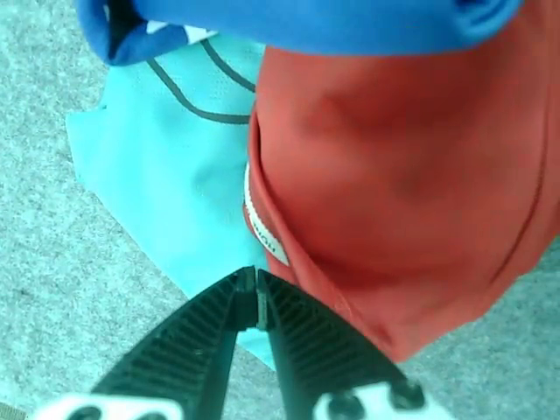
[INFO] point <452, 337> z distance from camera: 19 centimeters.
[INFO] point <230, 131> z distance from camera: 13 centimeters.
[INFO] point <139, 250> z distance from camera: 20 centimeters.
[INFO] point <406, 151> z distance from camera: 11 centimeters.
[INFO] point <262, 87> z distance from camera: 11 centimeters.
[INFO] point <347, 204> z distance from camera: 11 centimeters.
